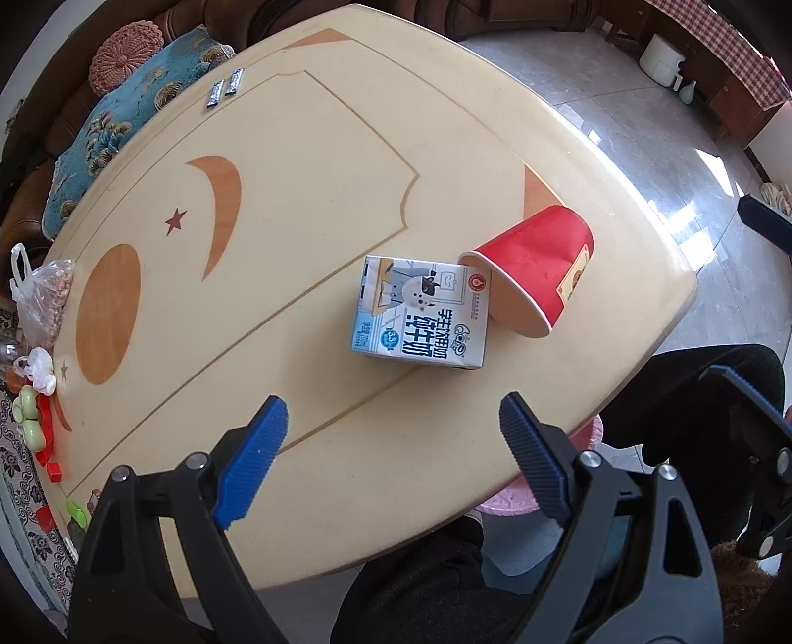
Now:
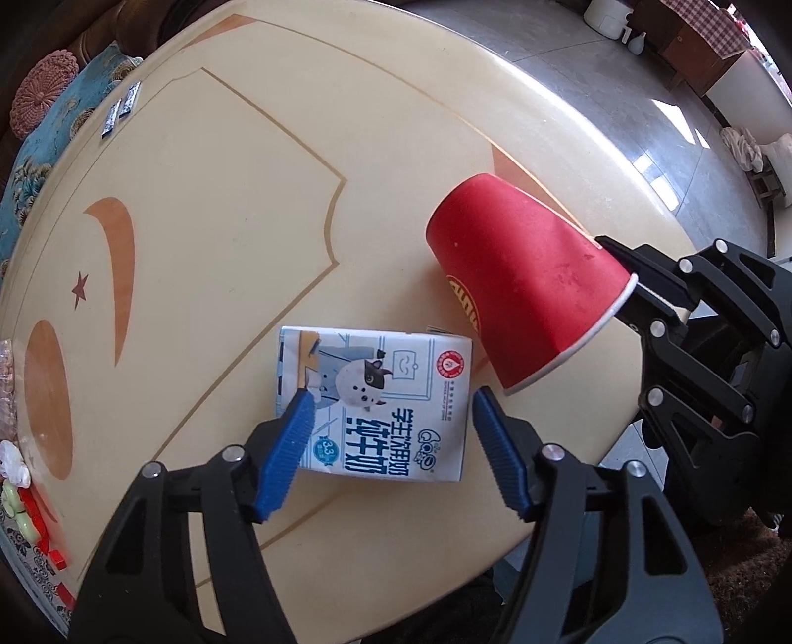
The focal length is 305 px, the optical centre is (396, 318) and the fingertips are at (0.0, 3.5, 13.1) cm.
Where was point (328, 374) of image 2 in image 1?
[397, 285]
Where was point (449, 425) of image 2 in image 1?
[475, 322]
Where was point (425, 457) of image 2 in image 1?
[458, 345]
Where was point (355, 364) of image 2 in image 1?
[416, 279]
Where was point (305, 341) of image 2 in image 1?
[383, 263]
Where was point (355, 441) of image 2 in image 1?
[411, 331]
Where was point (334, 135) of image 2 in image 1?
[412, 143]
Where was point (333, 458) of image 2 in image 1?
[394, 344]
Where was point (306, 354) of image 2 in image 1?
[383, 272]
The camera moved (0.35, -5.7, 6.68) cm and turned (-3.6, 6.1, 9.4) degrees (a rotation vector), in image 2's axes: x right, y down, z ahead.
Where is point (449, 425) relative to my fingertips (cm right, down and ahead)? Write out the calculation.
In image 1: (475, 322)
Lens distortion: small
With the camera's turn undone = (475, 322) rotated by (3.6, -6.1, -9.4) degrees = (439, 293)
Parallax in y = 293 - 425 = -132 px
Pixels from centre = 293 - 318 = -25 px
Depth = (focal length · move down - pixels from centre · move ahead) / parallax = (305 · (-5.7) - (-25) · 6.68) / (-132) = (-1738.5 - (-167)) / (-132) = -1571.5 / (-132) = 11.9 cm
Right of the camera ≈ 2.2 cm
Down from the camera ≈ 4.4 cm
Offset = (right, down, depth) - fingertips = (2.2, 4.4, 11.9) - (0.0, 3.5, 13.1) = (2.2, 0.9, -1.2) cm
Would the fingertips close on that exact spot? maybe
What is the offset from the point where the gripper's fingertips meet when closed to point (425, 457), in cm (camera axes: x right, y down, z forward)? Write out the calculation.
In image 1: (458, 345)
Lens distortion: too large to triangulate
Estimated depth ≈ 11.7 cm
Right of the camera ≈ 1.2 cm
Down from the camera ≈ 5.7 cm
Offset = (right, down, depth) - fingertips = (1.2, 5.7, 11.7) - (0.0, 3.5, 13.1) = (1.2, 2.2, -1.4) cm
Would the fingertips close on that exact spot? no
